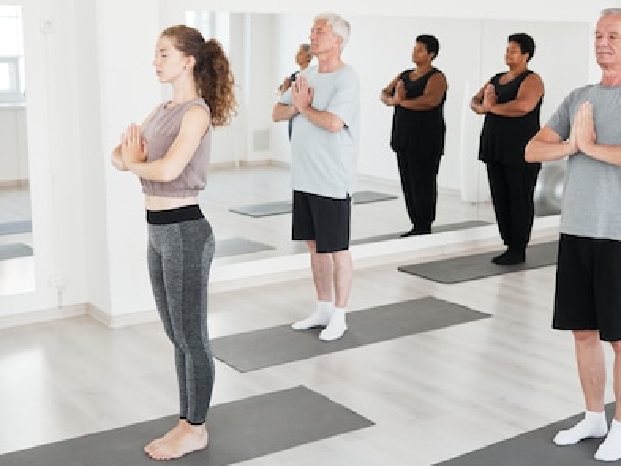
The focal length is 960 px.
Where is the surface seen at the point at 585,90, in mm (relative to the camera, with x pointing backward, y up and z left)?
(-3156, 477, -922)

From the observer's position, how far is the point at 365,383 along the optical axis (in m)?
4.07

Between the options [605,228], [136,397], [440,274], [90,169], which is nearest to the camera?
[605,228]

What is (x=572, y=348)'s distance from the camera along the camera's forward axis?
14.7 feet

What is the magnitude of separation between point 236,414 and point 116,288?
139 cm

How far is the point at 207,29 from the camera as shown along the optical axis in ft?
17.1

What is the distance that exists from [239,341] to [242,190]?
47.7 inches

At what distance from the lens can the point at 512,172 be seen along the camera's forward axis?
6.12 meters

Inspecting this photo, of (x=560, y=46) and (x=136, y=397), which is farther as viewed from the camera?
(x=560, y=46)

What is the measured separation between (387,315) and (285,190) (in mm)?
1035

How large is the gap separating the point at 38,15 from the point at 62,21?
0.12 meters

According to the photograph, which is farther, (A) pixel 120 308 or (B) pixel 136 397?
(A) pixel 120 308

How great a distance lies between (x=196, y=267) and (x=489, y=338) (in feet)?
6.70

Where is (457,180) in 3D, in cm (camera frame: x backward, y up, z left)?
(-656, 36, -102)

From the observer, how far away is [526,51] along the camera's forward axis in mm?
5965

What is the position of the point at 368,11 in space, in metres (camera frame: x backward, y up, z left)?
(-5.83, 1.36, -0.36)

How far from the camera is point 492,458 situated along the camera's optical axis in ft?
10.8

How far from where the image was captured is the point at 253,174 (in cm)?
557

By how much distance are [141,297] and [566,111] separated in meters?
2.56

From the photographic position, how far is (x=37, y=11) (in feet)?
15.6

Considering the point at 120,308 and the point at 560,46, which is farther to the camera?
the point at 560,46

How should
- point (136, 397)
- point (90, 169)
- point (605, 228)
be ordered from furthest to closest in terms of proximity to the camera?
point (90, 169) > point (136, 397) > point (605, 228)

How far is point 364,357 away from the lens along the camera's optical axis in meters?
4.39
